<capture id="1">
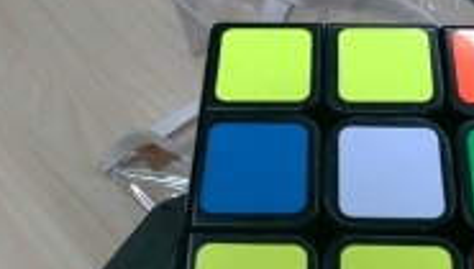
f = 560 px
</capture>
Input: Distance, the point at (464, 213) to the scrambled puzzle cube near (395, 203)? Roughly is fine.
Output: ~9 millimetres.
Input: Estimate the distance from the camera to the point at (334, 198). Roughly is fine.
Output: ~72 millimetres.
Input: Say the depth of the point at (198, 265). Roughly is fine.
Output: ~70 millimetres.
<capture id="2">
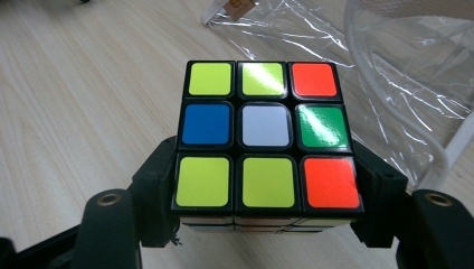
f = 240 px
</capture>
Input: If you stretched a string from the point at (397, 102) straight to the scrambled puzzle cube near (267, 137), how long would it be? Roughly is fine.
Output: ~193 millimetres.
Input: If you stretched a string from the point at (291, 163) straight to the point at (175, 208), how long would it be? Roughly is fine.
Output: ~34 millimetres.
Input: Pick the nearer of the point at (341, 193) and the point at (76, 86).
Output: The point at (341, 193).
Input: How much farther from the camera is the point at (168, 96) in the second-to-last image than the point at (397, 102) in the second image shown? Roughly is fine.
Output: 189 millimetres.
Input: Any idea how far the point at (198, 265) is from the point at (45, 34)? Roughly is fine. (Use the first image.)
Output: ~395 millimetres.
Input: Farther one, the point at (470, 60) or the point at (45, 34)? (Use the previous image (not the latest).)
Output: The point at (45, 34).
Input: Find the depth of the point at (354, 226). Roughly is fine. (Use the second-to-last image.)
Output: ~69 millimetres.
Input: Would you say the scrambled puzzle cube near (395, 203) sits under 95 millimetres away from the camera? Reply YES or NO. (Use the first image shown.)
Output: YES.
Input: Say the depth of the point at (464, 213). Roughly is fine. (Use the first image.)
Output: ~68 millimetres.
